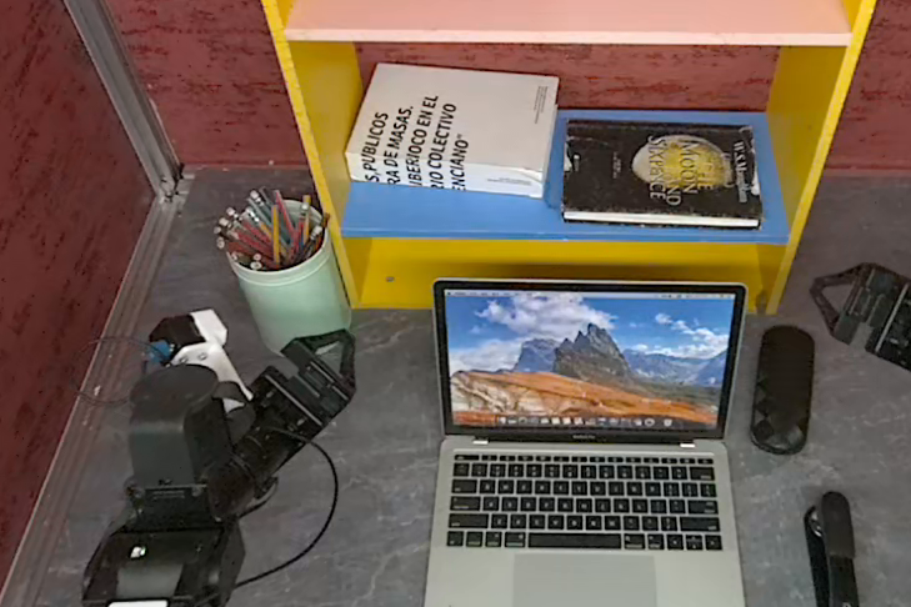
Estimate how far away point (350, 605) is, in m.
0.866
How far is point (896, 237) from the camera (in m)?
1.179
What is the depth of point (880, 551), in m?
0.906
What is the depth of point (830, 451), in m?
0.977
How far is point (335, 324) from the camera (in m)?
1.049
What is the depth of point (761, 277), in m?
1.106
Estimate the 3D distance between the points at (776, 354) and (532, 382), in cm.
29.5
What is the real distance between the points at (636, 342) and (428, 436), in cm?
26.2
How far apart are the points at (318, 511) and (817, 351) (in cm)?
57.5
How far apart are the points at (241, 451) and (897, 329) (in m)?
0.506
